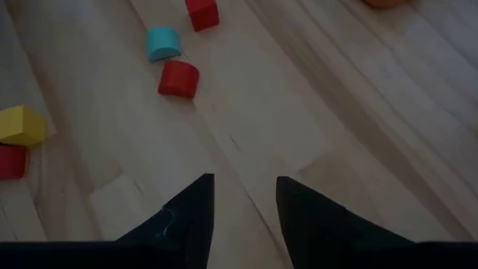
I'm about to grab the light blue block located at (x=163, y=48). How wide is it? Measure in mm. 36 millimetres, roughly.
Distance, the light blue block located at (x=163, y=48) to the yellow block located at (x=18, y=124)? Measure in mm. Best guess: 158 millimetres.
